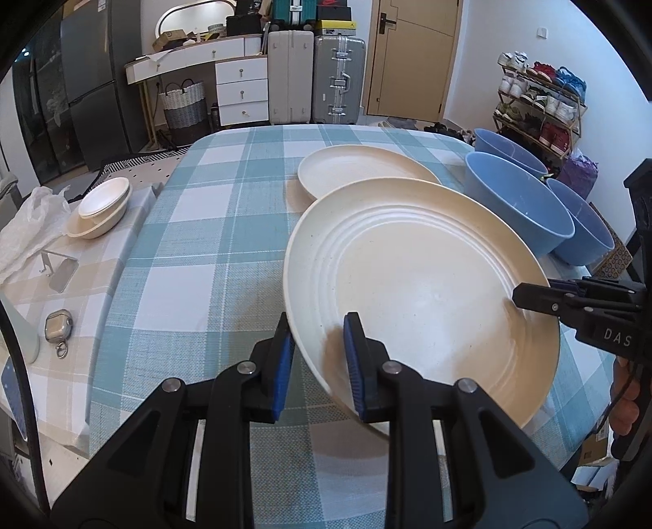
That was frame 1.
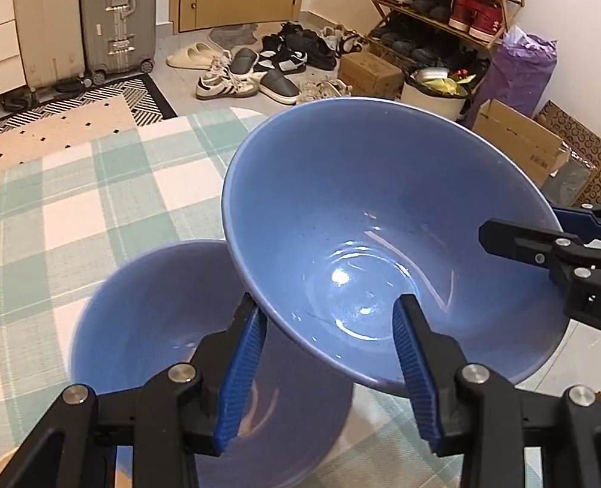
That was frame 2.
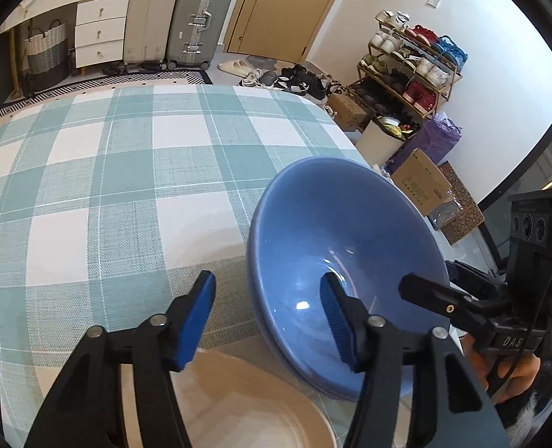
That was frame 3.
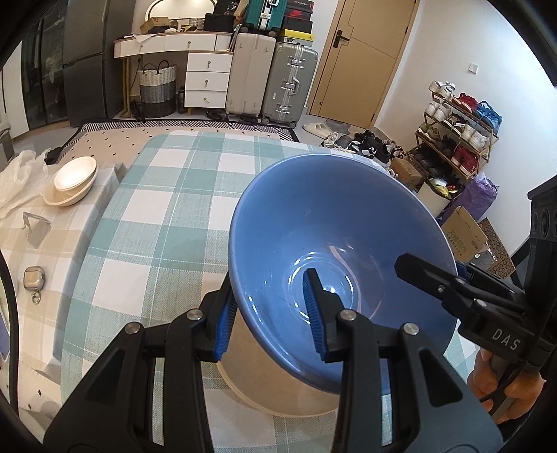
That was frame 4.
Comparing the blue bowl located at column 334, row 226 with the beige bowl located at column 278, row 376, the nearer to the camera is the blue bowl.
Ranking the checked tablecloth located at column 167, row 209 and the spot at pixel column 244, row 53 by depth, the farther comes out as the spot at pixel column 244, row 53.
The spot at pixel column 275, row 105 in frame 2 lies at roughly 70.5 in from the camera.
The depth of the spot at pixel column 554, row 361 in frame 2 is 42.2 in.
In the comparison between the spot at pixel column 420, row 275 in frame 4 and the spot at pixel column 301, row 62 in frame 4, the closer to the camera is the spot at pixel column 420, row 275 in frame 4.
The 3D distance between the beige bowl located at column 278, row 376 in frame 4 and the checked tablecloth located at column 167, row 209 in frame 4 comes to 14.5 in.
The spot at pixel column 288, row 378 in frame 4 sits 9.2 in from the camera.
